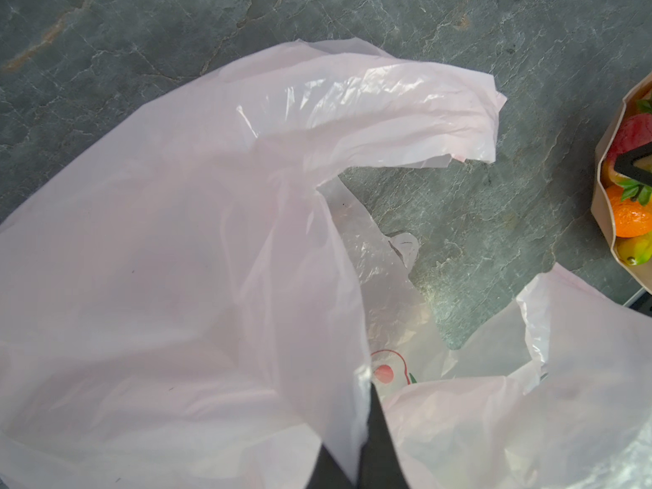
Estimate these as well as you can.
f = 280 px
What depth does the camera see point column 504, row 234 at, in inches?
12.4 inches from the camera.
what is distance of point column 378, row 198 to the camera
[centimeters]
Approximately 28.8 centimeters.
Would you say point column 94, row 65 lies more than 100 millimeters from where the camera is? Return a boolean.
True
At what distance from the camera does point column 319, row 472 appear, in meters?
0.060 meters.
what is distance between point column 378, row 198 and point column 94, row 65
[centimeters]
Straight line: 26.0 centimeters.
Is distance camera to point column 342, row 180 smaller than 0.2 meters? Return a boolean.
False
